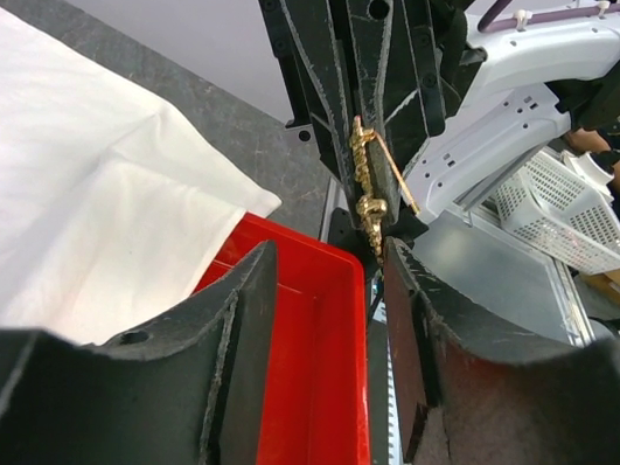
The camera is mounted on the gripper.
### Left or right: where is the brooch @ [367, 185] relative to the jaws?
right

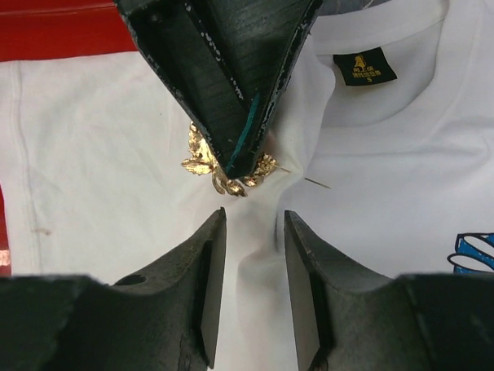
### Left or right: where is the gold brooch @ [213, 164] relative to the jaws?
left

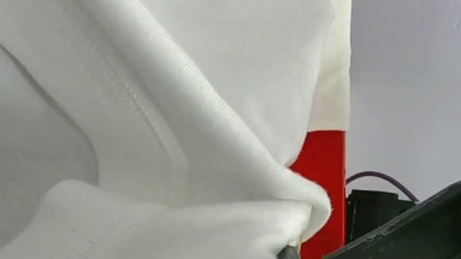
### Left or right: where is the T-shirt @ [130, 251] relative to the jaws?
left

